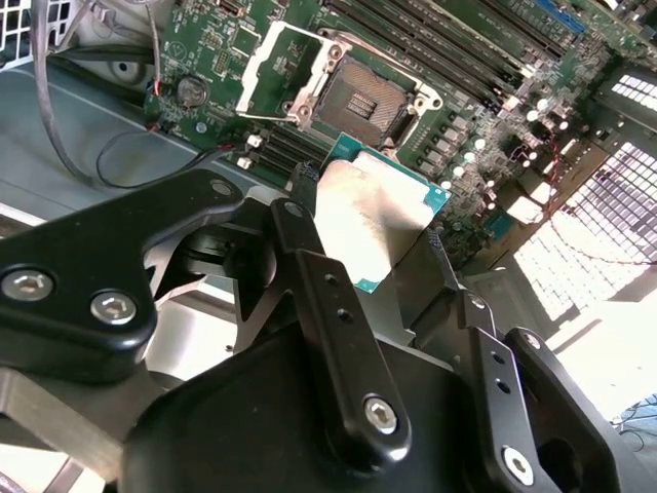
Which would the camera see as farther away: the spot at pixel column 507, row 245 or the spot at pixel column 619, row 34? The spot at pixel column 507, row 245
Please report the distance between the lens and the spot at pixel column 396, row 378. About 0.083 meters
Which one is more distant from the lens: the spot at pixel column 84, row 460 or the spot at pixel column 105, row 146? The spot at pixel column 105, row 146
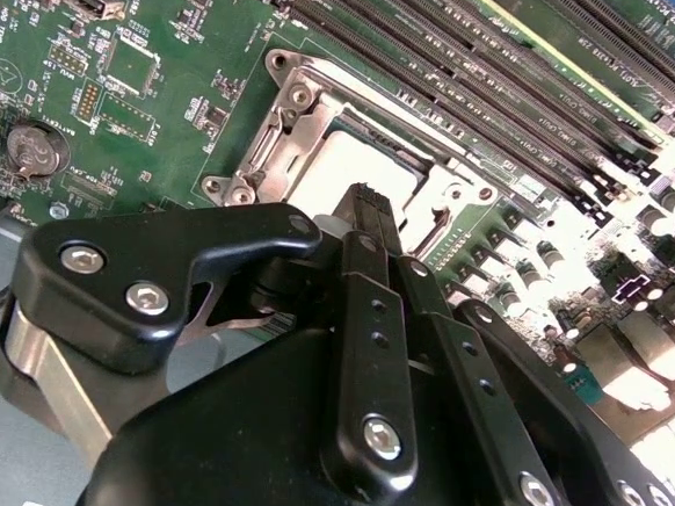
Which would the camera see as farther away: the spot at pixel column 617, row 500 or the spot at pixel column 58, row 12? The spot at pixel column 58, row 12
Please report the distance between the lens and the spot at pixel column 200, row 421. About 0.061 meters
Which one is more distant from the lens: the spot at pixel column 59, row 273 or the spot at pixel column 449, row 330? The spot at pixel column 449, row 330
